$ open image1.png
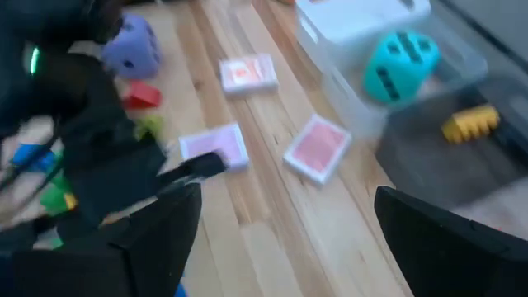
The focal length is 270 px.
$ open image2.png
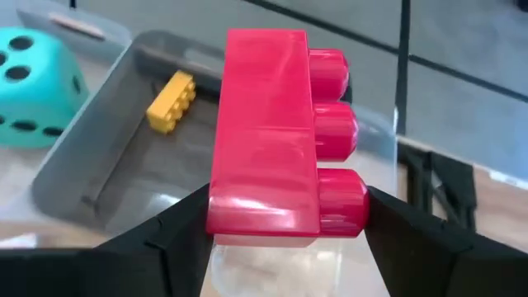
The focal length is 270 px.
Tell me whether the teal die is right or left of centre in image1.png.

right

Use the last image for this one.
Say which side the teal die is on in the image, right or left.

left

